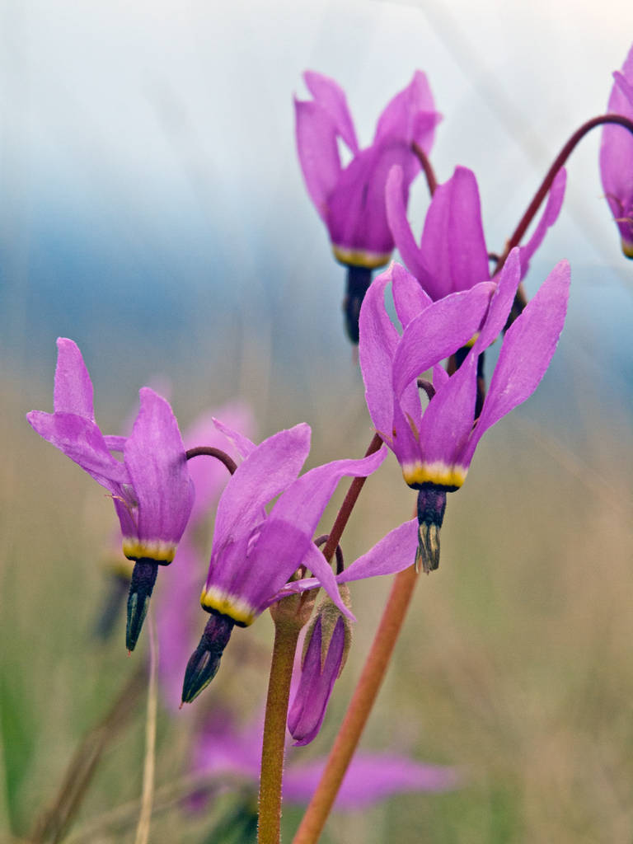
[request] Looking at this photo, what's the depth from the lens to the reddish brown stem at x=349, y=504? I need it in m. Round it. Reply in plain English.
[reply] From the lens, the reddish brown stem at x=349, y=504 is about 0.11 m away.
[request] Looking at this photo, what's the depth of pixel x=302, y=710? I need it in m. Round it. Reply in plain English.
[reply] From the lens, pixel x=302, y=710 is about 0.11 m away.
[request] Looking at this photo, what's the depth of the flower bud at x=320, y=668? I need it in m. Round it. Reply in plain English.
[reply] From the lens, the flower bud at x=320, y=668 is about 0.11 m away.
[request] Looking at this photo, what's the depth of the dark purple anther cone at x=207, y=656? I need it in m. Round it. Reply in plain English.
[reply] From the lens, the dark purple anther cone at x=207, y=656 is about 0.11 m away.
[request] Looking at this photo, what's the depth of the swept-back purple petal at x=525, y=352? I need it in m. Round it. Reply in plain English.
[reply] From the lens, the swept-back purple petal at x=525, y=352 is about 0.11 m away.
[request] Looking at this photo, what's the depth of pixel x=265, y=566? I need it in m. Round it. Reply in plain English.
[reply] From the lens, pixel x=265, y=566 is about 0.10 m away.
